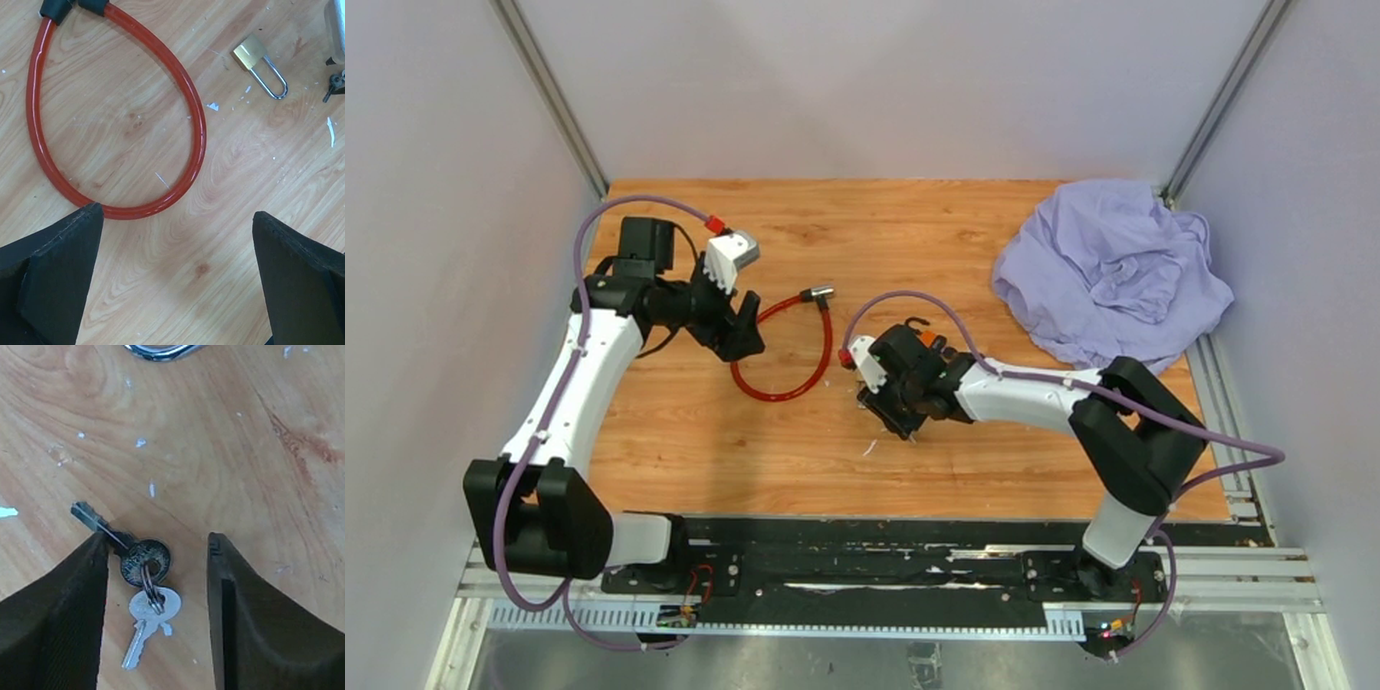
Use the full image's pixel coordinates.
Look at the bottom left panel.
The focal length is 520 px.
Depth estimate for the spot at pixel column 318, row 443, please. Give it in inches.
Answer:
5.6
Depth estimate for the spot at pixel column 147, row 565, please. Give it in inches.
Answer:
6.1
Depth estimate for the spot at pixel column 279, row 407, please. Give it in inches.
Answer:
5.4
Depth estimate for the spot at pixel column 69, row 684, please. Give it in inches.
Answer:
3.7
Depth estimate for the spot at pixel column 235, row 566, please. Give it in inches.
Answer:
4.6
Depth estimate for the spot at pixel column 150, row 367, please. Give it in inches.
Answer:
5.3
